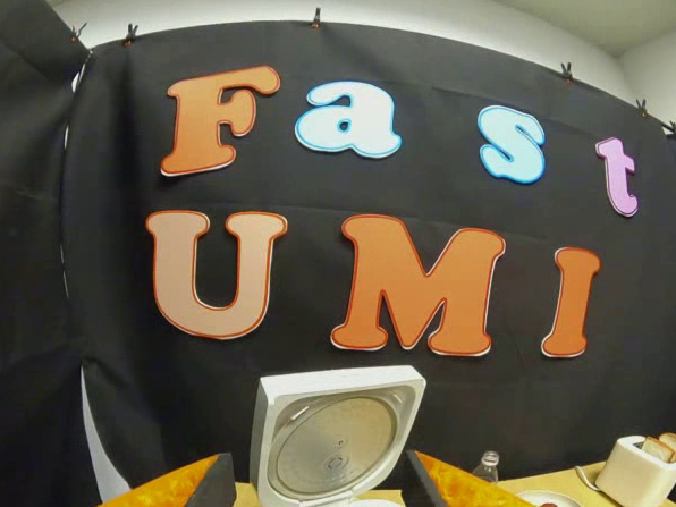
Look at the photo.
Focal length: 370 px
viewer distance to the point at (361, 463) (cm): 44
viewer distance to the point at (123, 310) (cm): 77
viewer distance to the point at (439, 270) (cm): 74
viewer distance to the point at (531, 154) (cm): 77
